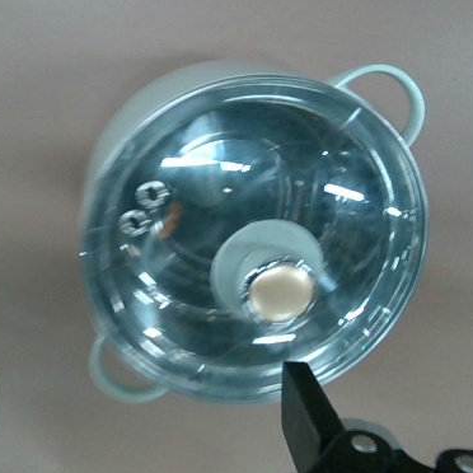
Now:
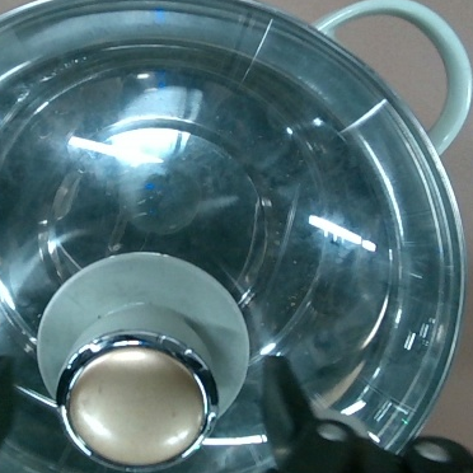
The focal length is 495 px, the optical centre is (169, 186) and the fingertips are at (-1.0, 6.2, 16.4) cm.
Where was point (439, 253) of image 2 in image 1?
[411, 200]
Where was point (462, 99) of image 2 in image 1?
[419, 116]
